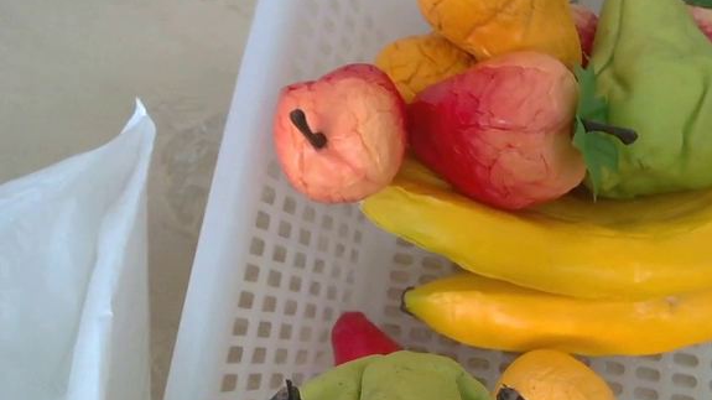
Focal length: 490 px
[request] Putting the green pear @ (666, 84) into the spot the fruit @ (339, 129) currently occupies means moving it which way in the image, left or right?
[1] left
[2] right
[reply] 1
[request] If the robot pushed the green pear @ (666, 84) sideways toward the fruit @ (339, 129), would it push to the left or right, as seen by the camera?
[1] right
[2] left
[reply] 2
